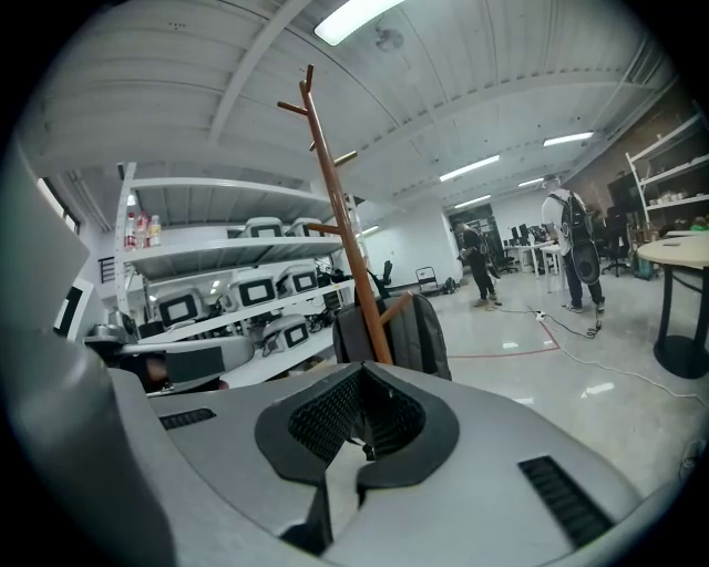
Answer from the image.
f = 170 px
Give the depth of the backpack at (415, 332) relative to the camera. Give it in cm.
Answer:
35.4
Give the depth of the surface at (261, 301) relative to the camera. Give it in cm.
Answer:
98.4
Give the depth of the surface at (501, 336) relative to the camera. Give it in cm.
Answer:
147.1
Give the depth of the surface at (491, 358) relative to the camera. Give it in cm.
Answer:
121.7
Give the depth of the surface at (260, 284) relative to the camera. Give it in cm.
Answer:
100.3
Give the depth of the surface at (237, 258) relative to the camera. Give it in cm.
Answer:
113.7
